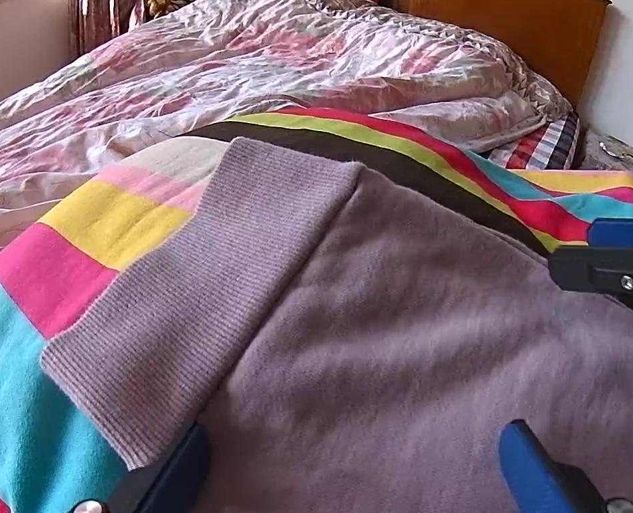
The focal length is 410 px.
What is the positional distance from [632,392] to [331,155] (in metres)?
0.207

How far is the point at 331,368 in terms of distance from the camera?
12.8 cm

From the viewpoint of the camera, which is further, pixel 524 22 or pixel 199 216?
pixel 524 22

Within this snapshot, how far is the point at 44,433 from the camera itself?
119mm

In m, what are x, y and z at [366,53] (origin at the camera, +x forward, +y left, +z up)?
(1.103, -0.132, 0.600)

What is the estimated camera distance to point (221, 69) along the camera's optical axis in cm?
101.2

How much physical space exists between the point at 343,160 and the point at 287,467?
0.599 feet

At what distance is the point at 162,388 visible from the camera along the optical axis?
0.374ft

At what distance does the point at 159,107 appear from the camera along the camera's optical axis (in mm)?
751

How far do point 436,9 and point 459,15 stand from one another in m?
0.087

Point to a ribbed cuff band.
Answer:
[197, 307]

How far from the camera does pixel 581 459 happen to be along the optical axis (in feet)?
0.351

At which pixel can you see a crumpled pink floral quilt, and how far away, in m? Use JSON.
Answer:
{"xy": [157, 93], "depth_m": 0.848}

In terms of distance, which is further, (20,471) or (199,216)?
(199,216)

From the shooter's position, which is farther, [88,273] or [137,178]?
[137,178]

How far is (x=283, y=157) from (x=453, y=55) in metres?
1.078

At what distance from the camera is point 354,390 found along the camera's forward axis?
124mm

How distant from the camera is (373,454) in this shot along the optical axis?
0.113 metres

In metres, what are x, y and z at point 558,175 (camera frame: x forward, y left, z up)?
(0.405, -0.270, 0.101)
